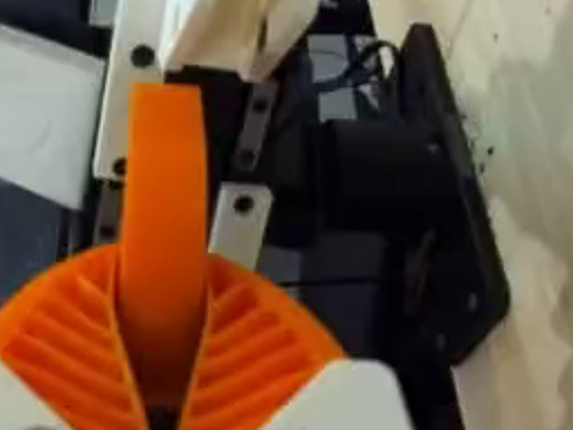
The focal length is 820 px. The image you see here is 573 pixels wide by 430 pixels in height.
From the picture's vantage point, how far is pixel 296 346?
15.7cm

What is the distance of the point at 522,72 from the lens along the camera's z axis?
16.25 inches

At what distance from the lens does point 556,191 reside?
0.378 metres

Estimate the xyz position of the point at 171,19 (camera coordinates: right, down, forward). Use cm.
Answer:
(-3.5, -6.0, 24.7)

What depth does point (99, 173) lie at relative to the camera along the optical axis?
0.282m

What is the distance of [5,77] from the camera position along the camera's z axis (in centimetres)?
30.3

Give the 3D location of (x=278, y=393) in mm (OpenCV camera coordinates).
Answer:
(-2, 31, 144)

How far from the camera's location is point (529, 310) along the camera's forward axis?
391 mm

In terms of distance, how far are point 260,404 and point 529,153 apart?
11.37 inches

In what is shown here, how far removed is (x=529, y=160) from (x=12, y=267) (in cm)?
206.5

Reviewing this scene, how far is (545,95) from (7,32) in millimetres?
237

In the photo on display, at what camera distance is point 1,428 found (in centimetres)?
12.0

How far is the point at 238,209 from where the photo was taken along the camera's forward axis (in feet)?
0.995

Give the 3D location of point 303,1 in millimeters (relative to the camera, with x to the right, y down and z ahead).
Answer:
(4, -59, 231)

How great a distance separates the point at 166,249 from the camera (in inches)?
6.39

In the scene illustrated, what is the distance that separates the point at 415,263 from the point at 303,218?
0.085 m
